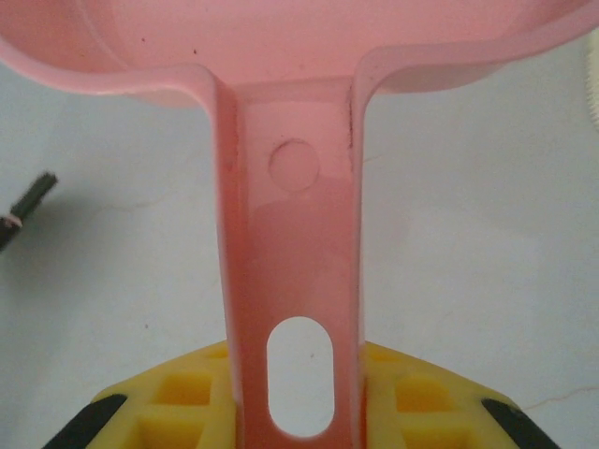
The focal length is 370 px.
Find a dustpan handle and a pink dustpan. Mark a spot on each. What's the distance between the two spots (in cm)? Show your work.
Dustpan handle: pixel (290, 150), depth ≈ 7.1 cm
Pink dustpan: pixel (263, 55), depth ≈ 10.0 cm
Difference in the image plane ≈ 3.3 cm
Depth difference = 10.0 - 7.1 = 2.9 cm
Distance = sqrt(difference in the image plane^2 + depth difference^2) = sqrt(3.3^2 + 2.9^2) = 4.4 cm
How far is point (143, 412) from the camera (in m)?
0.061
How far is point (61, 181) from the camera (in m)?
0.414
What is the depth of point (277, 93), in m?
0.070
